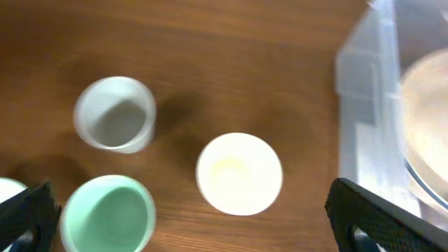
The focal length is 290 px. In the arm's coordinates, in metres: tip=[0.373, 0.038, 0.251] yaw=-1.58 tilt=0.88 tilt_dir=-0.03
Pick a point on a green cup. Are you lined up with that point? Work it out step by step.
Green cup: at (108, 224)
Where the gripper would land if lowered straight down: (190, 214)
Error right in the image: about -0.093 m
Error up in the image: about -0.011 m
Image right, in the arm's axes = (cos(yaw), sin(yaw)) = (cos(-1.58), sin(-1.58)) = (-0.009, -1.000)
Image up, in the arm's axes = (-sin(yaw), cos(yaw)) = (1.000, -0.009)
Move = error right * image right + error up * image up = -0.093 * (-0.009, -1.000) + (-0.011) * (1.000, -0.009) = (-0.010, 0.093) m
Target = tip + move = (0.373, 0.038) + (-0.010, 0.093) = (0.363, 0.131) m
Distance to move = sqrt((-0.010)^2 + 0.093^2) = 0.094 m
Lined up (within 0.02 m)? 0.094 >= 0.02, so no
